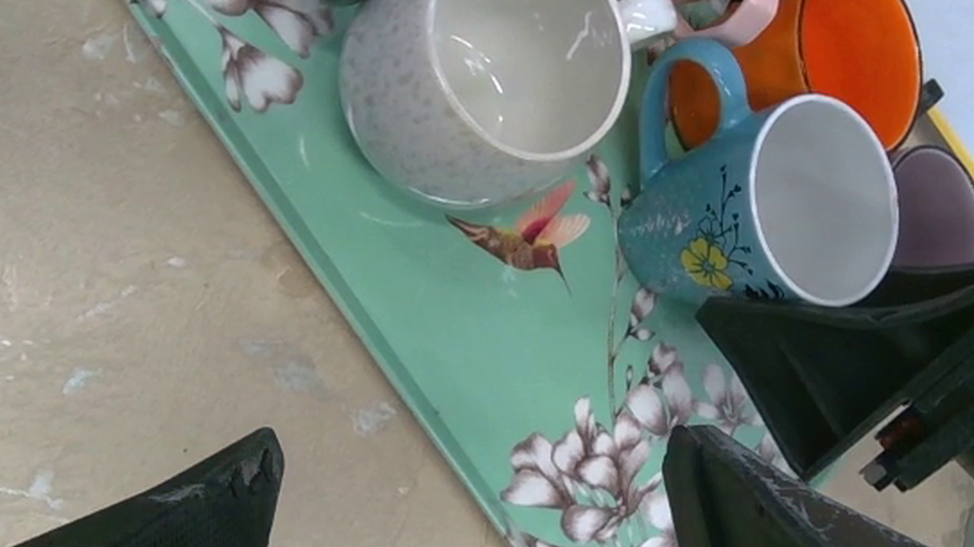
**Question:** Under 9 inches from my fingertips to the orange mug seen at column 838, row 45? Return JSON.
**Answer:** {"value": false}

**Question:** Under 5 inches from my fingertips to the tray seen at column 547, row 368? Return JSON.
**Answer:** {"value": false}

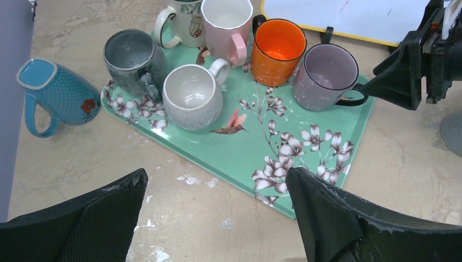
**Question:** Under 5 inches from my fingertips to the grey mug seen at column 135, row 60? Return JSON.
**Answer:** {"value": false}

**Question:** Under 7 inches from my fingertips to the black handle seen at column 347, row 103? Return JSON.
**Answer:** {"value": false}

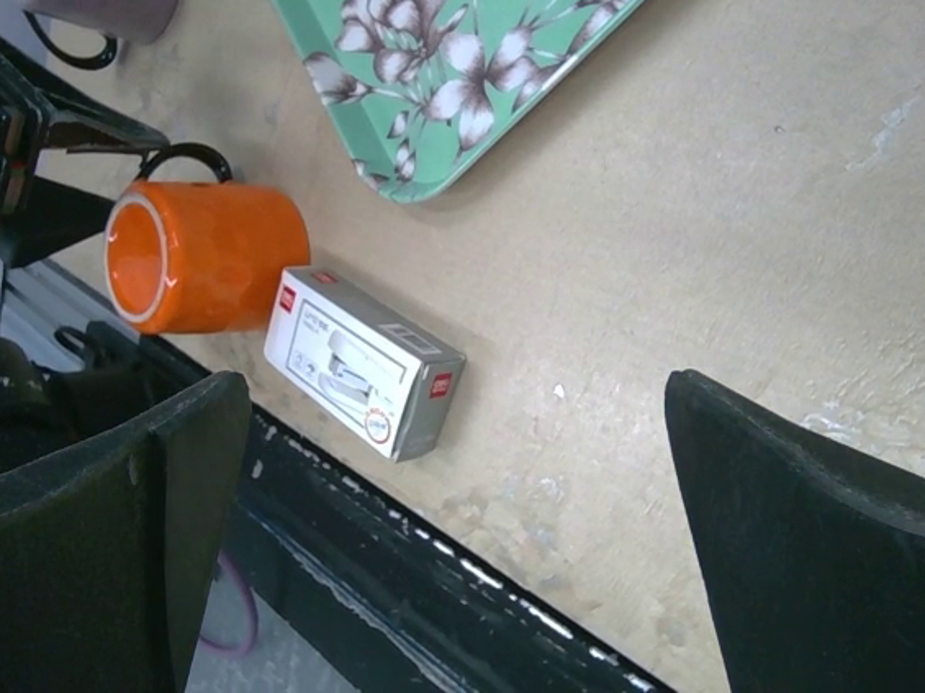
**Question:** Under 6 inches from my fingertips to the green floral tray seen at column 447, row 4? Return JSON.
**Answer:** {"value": false}

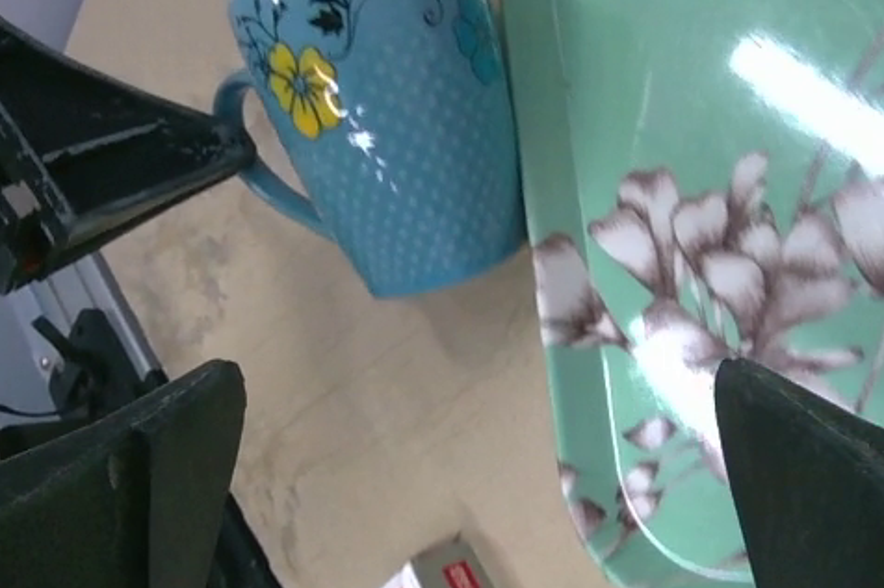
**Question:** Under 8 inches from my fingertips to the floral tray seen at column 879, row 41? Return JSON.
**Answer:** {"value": true}

